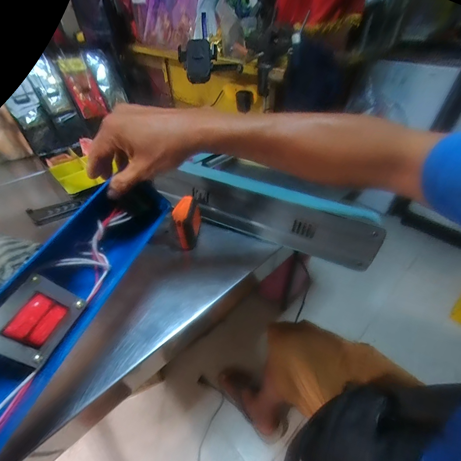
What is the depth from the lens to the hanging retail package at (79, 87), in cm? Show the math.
Opposite edges: (67, 56), (98, 117)
Actual size across the view ≈ 18.5 cm
Apparent size = √((98 - 67)² + (117 - 56)²) = 68 px
Focal length ≈ 250 px
Distance = focal length × actual size / apparent size = 250 × 18.5 / 68 = 68.0 cm
